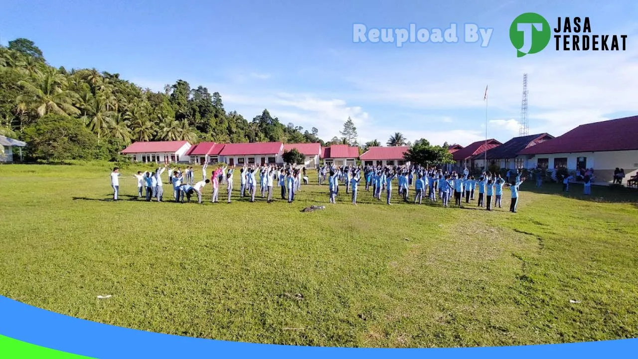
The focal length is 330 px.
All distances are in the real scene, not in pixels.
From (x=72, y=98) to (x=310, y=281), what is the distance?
46687 millimetres

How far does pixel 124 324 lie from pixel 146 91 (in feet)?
209

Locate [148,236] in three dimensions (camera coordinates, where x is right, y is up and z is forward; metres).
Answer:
(-3.94, -1.32, 7.54)

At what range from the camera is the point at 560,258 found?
21.2 ft

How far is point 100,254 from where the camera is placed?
6.25m

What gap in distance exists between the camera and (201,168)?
120 ft

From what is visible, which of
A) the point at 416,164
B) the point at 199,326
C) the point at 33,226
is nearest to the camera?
the point at 199,326

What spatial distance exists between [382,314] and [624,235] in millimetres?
8173

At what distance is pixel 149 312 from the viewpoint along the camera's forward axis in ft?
13.6

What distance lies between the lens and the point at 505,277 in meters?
5.47

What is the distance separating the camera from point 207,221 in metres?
9.38

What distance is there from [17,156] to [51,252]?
3178 cm

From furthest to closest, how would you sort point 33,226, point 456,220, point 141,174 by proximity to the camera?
1. point 141,174
2. point 456,220
3. point 33,226

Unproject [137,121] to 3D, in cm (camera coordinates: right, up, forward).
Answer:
(-2647, 841, 4775)

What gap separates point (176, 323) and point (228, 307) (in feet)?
2.11

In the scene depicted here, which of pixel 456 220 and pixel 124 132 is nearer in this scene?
pixel 456 220

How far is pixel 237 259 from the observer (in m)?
6.16

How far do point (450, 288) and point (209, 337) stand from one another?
3.51 m

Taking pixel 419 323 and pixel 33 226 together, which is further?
pixel 33 226

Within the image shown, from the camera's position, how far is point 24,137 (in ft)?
99.5

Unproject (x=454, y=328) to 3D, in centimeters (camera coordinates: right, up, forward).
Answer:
(163, -178, 392)

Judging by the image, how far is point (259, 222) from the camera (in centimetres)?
932

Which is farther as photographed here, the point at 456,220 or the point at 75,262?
the point at 456,220
